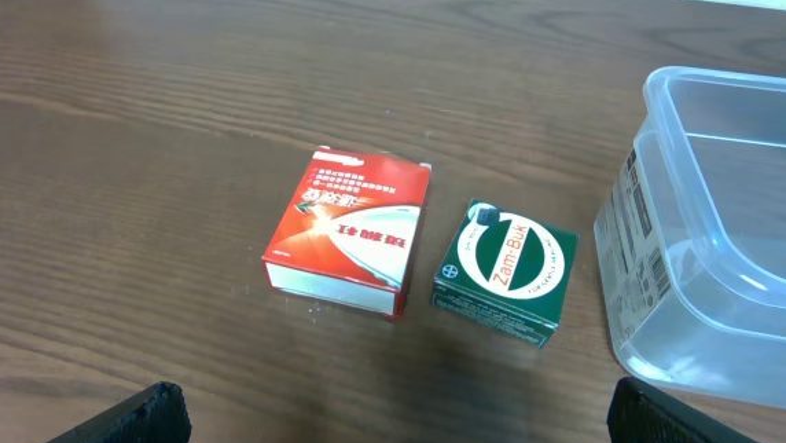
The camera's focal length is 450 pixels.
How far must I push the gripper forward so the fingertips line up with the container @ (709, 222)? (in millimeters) About 70 millimeters
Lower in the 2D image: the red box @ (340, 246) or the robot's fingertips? The robot's fingertips
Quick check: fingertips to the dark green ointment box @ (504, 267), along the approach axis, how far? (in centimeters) About 12.8 centimeters
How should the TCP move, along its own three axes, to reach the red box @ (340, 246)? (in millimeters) Left by 24 millimeters, then down by 28 millimeters, then forward by 132 millimeters
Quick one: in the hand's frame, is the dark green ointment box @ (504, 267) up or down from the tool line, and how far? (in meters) Down by 0.037 meters
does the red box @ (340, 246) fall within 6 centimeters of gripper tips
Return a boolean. False
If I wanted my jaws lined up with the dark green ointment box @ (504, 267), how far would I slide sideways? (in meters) Right by 0.060 meters
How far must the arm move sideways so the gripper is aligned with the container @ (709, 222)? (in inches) Right by 4.4 inches
